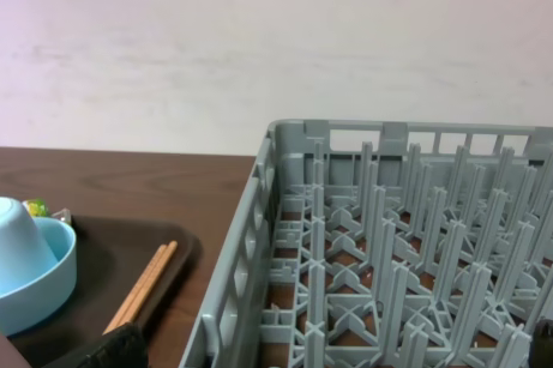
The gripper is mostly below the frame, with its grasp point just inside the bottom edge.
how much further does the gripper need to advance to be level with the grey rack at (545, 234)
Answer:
The grey rack at (545, 234) is 27.2 centimetres ahead.
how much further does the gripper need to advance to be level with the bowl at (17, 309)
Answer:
The bowl at (17, 309) is 15.7 centimetres ahead.
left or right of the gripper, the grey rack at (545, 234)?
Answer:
Going by the photo, right.
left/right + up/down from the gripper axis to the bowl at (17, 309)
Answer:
The in-plane displacement from the gripper axis to the bowl at (17, 309) amounts to 23.3 centimetres to the left and 11.2 centimetres down.
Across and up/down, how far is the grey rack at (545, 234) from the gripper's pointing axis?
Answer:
It's 21.2 centimetres to the right and 10.7 centimetres down in the gripper's frame.
